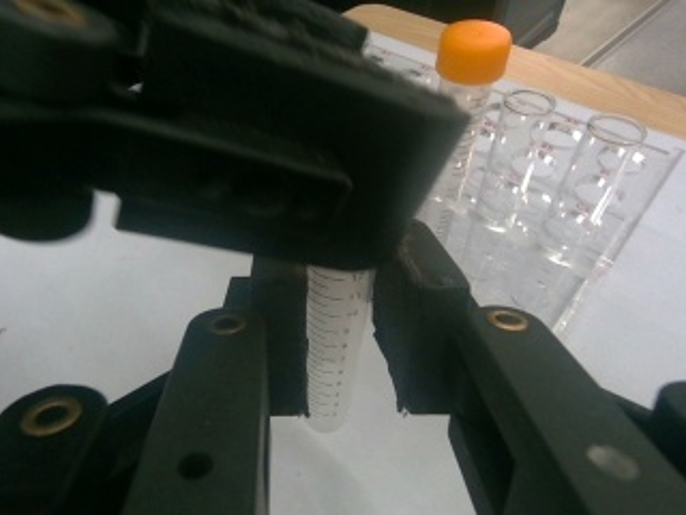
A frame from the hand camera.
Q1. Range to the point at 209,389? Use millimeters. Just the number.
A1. 67

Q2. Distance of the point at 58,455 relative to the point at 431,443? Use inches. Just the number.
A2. 5.9

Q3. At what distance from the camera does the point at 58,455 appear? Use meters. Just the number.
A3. 0.057

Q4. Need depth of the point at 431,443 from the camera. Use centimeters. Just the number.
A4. 18.2

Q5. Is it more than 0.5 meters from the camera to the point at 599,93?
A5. no

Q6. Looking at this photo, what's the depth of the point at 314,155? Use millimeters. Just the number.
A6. 40

